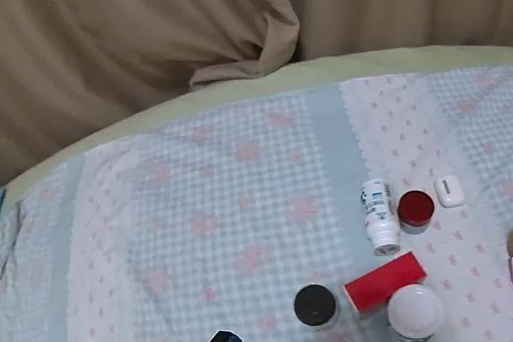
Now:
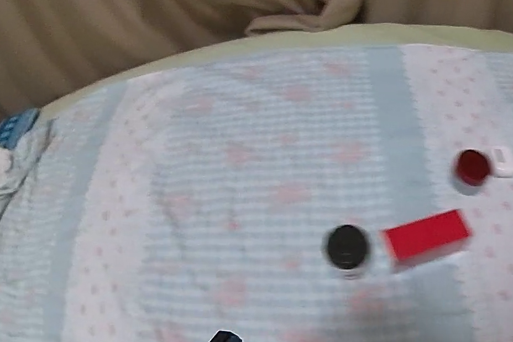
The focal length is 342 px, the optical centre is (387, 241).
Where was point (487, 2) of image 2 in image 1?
[422, 19]
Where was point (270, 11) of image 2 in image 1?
[209, 61]
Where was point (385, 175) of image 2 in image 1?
[339, 225]
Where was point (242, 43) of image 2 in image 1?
[188, 100]
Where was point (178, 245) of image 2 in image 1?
[163, 320]
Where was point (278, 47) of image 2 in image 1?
[222, 102]
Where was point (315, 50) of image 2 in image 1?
[258, 100]
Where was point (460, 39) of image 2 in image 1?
[398, 65]
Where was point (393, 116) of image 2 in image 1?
[340, 162]
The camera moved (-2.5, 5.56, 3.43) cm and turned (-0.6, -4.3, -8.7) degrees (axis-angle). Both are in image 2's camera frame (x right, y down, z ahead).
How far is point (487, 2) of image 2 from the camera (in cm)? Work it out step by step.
Match in image 1: (422, 19)
Lens distortion: too large to triangulate
Estimated depth ≈ 67.7 cm
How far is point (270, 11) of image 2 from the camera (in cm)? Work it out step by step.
Match in image 1: (209, 61)
Lens distortion: too large to triangulate
Estimated depth ≈ 64.8 cm
